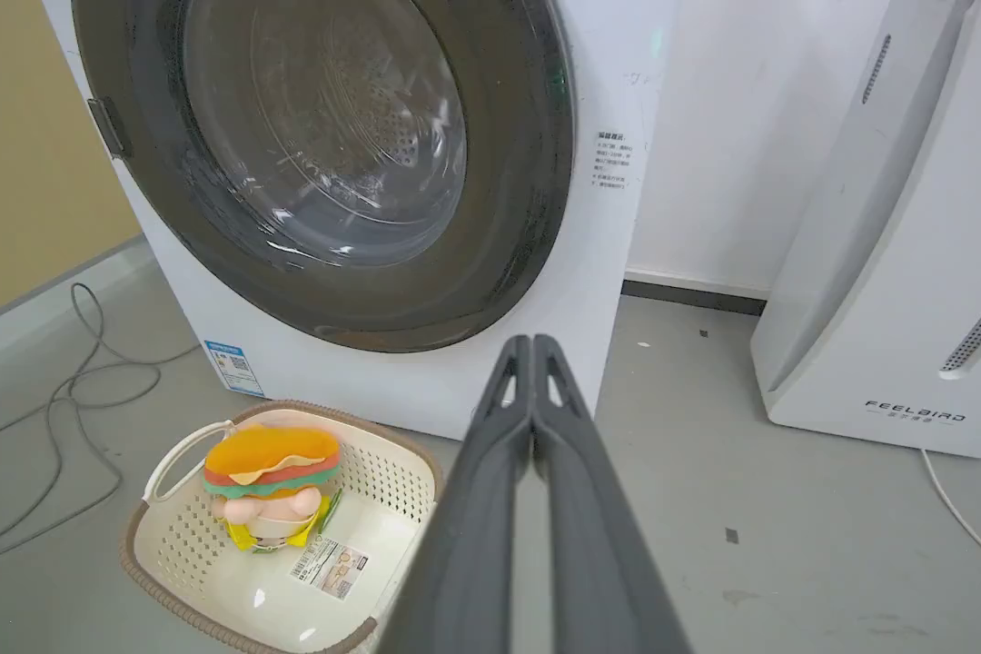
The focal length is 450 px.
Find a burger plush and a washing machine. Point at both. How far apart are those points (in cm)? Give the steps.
Burger plush: pixel (268, 466), depth ~ 50.1 cm
Washing machine: pixel (377, 151), depth ~ 47.2 cm
Offset in the image plane ~ 37.1 cm
Depth offset = 50.1 - 47.2 = 2.9 cm
Total distance = sqrt(offset in the image plane**2 + depth offset**2) = sqrt(37.1**2 + 2.9**2) = 37.2 cm
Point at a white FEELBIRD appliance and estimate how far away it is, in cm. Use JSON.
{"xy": [930, 339], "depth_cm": 57.2}
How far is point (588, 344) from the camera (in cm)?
51.0
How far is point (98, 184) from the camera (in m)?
0.975
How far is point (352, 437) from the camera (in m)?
0.569
